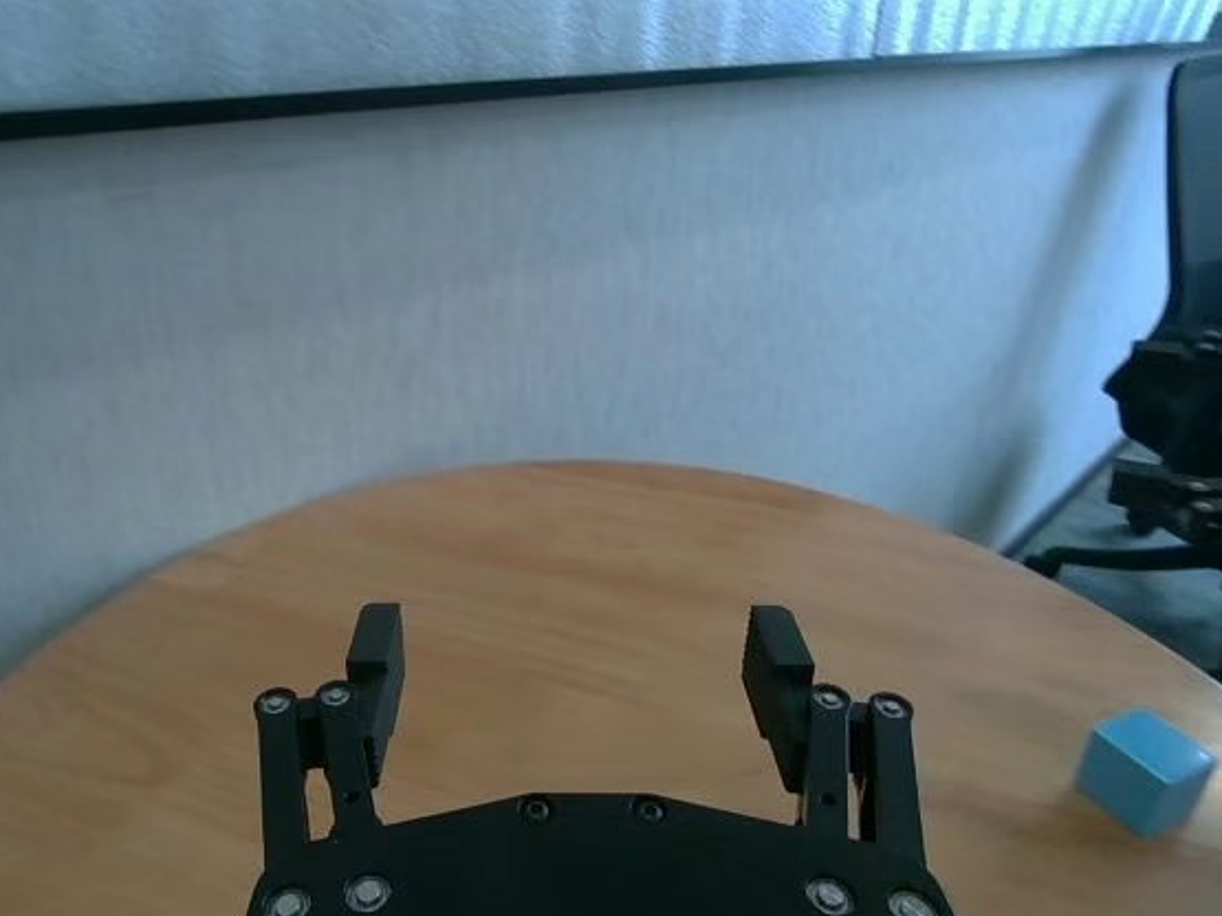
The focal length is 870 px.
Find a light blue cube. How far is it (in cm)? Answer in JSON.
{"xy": [1148, 769], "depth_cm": 32.2}
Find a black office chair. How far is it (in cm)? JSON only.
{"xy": [1181, 428], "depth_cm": 137.6}
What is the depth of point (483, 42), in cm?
50.5
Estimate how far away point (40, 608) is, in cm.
46.0
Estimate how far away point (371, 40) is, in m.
0.457
